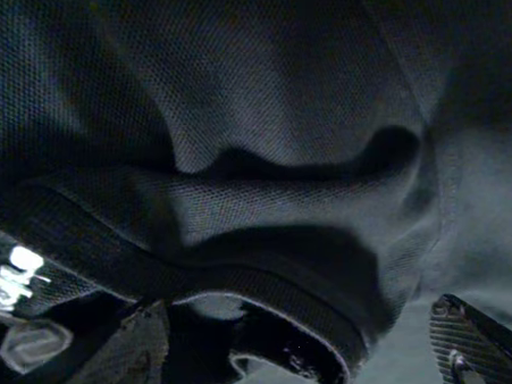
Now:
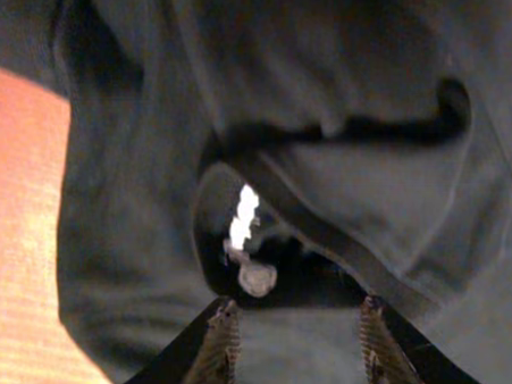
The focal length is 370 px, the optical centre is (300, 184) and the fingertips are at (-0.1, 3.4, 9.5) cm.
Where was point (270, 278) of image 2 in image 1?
[58, 344]
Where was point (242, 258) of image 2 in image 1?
[11, 319]
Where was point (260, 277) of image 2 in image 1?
[43, 343]
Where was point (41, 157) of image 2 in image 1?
out of view
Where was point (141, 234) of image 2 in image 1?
out of view
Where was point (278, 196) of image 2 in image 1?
[85, 243]
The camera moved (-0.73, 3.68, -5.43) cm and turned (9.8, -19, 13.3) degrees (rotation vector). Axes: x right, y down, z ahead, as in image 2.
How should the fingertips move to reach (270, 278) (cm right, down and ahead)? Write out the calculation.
Same point in image 1: (58, 344)
Lens distortion: small
With the camera's turn undone = (58, 344) rotated by (-9.8, 19, -13.3) degrees = (238, 436)
Parallax in y = 436 - 278 = 158 px
Pixels from centre = 436 - 184 = 252 px
Depth = (focal length * move down - pixels from centre * move ahead) / parallax = (370 * 3.68 - 252 * (-5.43)) / 158 = (1361.6 - (-1368.36)) / 158 = 2729.96 / 158 = 17.3 cm
Right of the camera = (x - centre x) * depth / focal length = (270 - 300) * 17.3 / 370 = -1.4 cm
Down from the camera = (y - centre y) * depth / focal length = (278 - 184) * 17.3 / 370 = 4.4 cm
From the fingertips = (right, down, depth) - fingertips = (-1.4, 4.4, 17.3) - (-0.1, 3.4, 9.5) = (-1.3, 1.0, 7.8) cm
If I closed now, would that point be between the fingertips? no
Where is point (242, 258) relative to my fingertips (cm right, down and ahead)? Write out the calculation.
Same point in image 1: (11, 319)
Lens distortion: small
With the camera's turn undone = (11, 319) rotated by (-9.8, 19, -13.3) degrees = (196, 413)
Parallax in y = 413 - 258 = 155 px
Pixels from centre = 413 - 184 = 229 px
Depth = (focal length * move down - pixels from centre * move ahead) / parallax = (370 * 3.68 - 229 * (-5.43)) / 155 = (1361.6 - (-1243.47)) / 155 = 2605.07 / 155 = 16.8 cm
Right of the camera = (x - centre x) * depth / focal length = (242 - 300) * 16.8 / 370 = -2.6 cm
Down from the camera = (y - centre y) * depth / focal length = (258 - 184) * 16.8 / 370 = 3.4 cm
From the fingertips = (right, down, depth) - fingertips = (-2.6, 3.4, 16.8) - (-0.1, 3.4, 9.5) = (-2.5, 0.0, 7.3) cm
If I closed now, would that point be between the fingertips? no
